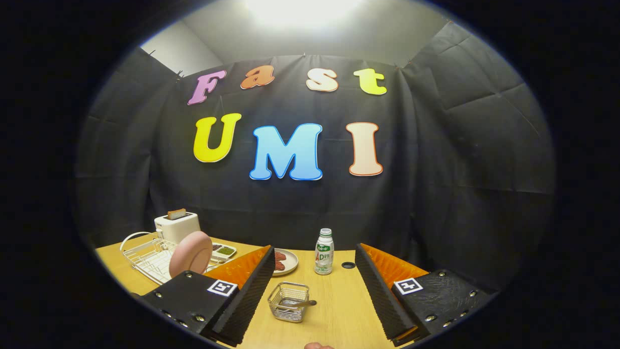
Input: what depth is the green-labelled bottle at (324, 252) at
Output: 44.7 cm
Input: What's the camera depth reading for the point at (285, 296)?
Output: 31.9 cm
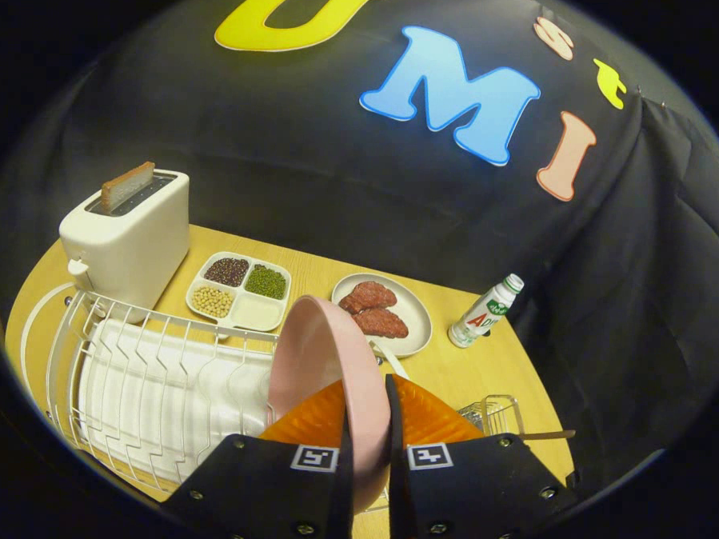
Input: what depth is the dish at (415, 329) at
Output: 47.2 cm
Input: What's the camera depth reading for the point at (313, 89)?
Output: 36.8 cm
